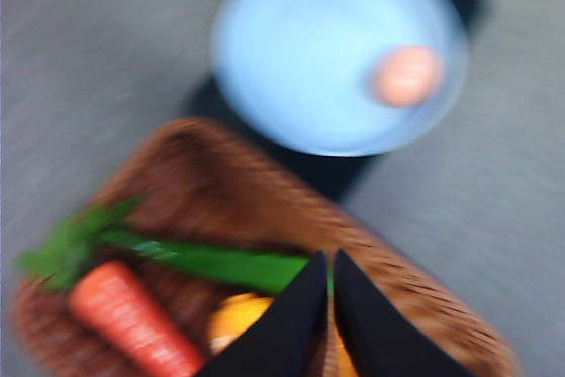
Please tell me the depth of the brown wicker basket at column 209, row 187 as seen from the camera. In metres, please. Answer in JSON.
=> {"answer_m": 0.390}
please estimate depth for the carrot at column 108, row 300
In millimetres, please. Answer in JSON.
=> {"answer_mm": 313}
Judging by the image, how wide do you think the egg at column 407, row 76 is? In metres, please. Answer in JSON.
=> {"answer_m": 0.061}
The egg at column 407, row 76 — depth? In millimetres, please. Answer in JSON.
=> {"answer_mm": 383}
